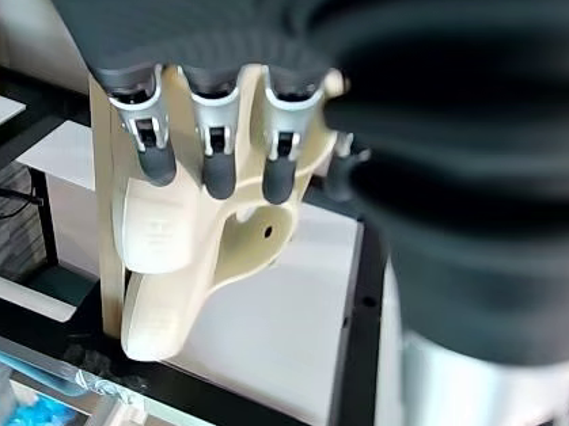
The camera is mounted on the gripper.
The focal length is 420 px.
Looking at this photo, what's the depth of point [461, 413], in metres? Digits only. 0.070
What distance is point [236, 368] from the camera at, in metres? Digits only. 0.259
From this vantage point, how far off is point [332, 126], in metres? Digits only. 0.071
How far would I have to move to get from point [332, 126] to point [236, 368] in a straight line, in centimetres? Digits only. 22.2
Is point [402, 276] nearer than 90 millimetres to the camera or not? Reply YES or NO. YES
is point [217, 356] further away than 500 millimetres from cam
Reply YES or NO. NO
